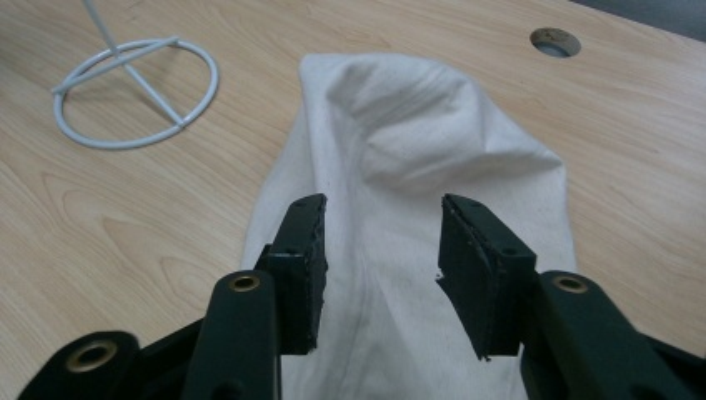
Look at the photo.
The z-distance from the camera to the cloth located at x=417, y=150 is 20.4 cm.
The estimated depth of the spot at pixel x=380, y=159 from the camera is 20.5 cm.
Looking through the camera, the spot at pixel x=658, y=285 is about 23.1 cm away.
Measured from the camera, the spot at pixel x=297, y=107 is 31.0 cm away.
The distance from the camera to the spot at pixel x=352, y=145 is 19.5 cm.
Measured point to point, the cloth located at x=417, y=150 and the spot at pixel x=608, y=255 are 15.5 cm apart.
